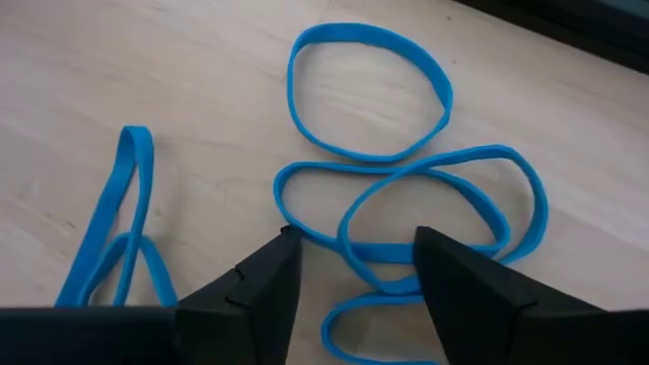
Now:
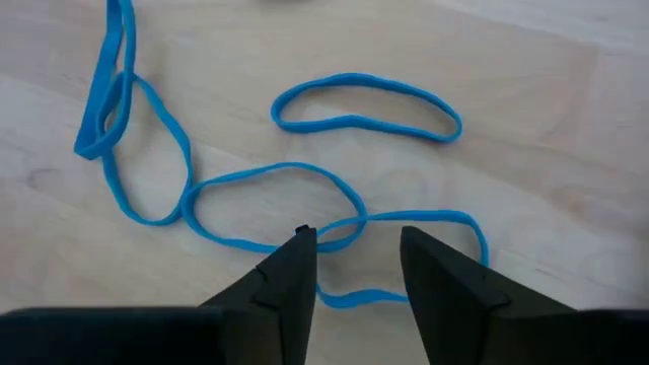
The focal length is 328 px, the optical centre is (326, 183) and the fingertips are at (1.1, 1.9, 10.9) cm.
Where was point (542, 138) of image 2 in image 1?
out of view
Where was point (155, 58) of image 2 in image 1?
[172, 211]
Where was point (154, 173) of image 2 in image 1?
out of view
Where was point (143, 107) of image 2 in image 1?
[144, 287]
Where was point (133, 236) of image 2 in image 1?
out of view
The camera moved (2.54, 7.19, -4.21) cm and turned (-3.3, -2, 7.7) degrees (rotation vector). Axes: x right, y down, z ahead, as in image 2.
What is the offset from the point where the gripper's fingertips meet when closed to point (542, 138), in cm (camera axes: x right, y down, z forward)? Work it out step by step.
Match in image 1: out of view, so can't triangulate
Depth ≈ 13.0 cm
Right of the camera = (x − centre x) × depth ÷ focal length = (542 − 326) × 13.0 ÷ 328 = 8.6 cm
Down from the camera = (y − centre y) × depth ÷ focal length = (138 − 183) × 13.0 ÷ 328 = -1.8 cm
From the fingertips = (right, down, depth) − fingertips = (8.6, -1.8, 13.0) − (1.1, 1.9, 10.9) = (7.5, -3.7, 2.1) cm
Between the fingers? no
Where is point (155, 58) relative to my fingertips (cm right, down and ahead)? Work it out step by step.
Match in image 1: (172, 211)
Lens distortion: small
Without the rotation = (172, 211) rotated by (3.3, 2, -7.7) degrees = (190, 211)
Parallax in y = 211 − 58 = 153 px
Pixels from centre = 211 − 183 = 28 px
Depth = (focal length × move down − pixels from centre × move ahead) ÷ parallax = (328 × 7.19 − 28 × (-4.21)) ÷ 153 = (2358.32 − (-117.88)) ÷ 153 = 2476.2 ÷ 153 = 16.2 cm
Right of the camera = (x − centre x) × depth ÷ focal length = (155 − 326) × 16.2 ÷ 328 = -8.4 cm
Down from the camera = (y − centre y) × depth ÷ focal length = (58 − 183) × 16.2 ÷ 328 = -6.2 cm
From the fingertips = (right, down, depth) − fingertips = (-8.4, -6.2, 16.2) − (1.1, 1.9, 10.9) = (-9.5, -8.1, 5.3) cm
Between the fingers? no
